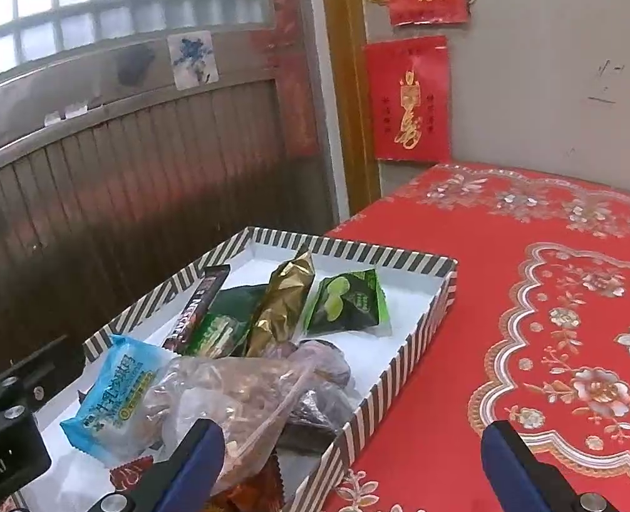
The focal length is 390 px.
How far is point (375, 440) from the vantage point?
19.8cm

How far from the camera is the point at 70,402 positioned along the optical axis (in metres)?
0.254

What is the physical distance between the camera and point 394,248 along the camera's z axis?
315 millimetres

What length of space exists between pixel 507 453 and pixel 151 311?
1.015 ft

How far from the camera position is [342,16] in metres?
0.669

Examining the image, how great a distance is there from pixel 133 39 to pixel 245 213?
1.129ft

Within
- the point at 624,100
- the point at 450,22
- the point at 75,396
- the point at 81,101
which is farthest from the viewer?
the point at 450,22

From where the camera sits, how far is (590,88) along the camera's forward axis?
50.0 cm

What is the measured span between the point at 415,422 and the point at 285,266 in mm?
172

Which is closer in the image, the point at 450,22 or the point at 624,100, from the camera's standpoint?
the point at 624,100

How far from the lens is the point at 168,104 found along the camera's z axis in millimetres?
487

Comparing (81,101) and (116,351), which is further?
(81,101)

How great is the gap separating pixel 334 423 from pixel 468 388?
0.094 metres

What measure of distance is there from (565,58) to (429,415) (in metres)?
0.656

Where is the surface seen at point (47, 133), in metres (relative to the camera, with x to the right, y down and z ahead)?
(-0.310, -0.155, 0.354)

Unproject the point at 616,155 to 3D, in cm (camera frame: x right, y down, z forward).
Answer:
(52.2, -20.6, 51.5)

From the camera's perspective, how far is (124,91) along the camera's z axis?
1.389 feet

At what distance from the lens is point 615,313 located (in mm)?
254

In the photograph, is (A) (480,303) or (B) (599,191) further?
(B) (599,191)

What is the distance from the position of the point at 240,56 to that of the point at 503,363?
57.2cm

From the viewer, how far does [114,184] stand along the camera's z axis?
44.9cm

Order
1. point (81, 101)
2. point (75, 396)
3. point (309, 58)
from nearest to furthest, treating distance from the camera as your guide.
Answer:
point (75, 396) < point (81, 101) < point (309, 58)

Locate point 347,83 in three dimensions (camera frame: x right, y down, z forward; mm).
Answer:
(58, -353, 729)
